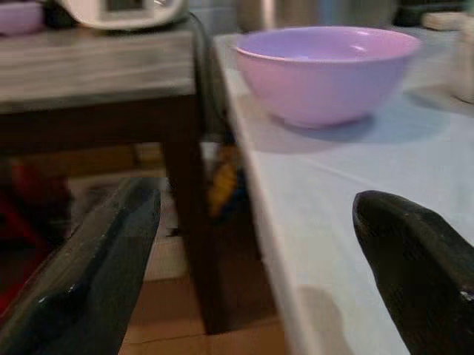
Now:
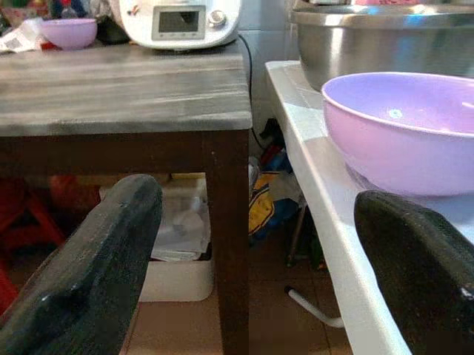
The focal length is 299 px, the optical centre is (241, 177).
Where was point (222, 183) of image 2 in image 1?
[175, 150]
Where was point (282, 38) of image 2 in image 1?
[235, 14]
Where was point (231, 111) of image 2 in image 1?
[174, 79]
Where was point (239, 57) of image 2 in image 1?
[189, 33]
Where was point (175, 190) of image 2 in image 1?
[143, 173]
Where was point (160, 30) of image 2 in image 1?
[109, 11]
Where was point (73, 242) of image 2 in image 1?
on the gripper
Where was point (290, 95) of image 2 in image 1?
[232, 62]
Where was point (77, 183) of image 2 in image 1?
[42, 175]
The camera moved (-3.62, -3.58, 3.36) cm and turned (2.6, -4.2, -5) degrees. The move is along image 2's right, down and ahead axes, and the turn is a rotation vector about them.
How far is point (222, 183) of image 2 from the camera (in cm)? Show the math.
Same point in image 1: (175, 150)
Lens distortion: small
Without the rotation = (175, 150) rotated by (-2.6, 4.2, 5) degrees = (200, 159)
Shift in y = 159 − 183 = -24 px
Pixels from centre = 159 − 177 = -18 px
Depth = (focal length × move down − pixels from centre × move ahead) ÷ shift = (299 × (-3.58) − (-18) × 3.36) ÷ (-24) = (-1070.42 − (-60.48)) ÷ (-24) = -1009.94 ÷ (-24) = 42.1 cm
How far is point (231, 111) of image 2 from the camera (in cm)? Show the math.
Same point in image 1: (174, 79)
Lens distortion: small
Without the rotation = (174, 79) rotated by (-2.6, 4.2, 5) degrees = (205, 91)
Shift in x = 205 − 231 = -26 px
Pixels from centre = 205 − 241 = -36 px
Depth = (focal length × move right − pixels from centre × move ahead) ÷ shift = (299 × (-3.62) − (-36) × 3.36) ÷ (-26) = (-1082.38 − (-120.96)) ÷ (-26) = -961.42 ÷ (-26) = 37.0 cm
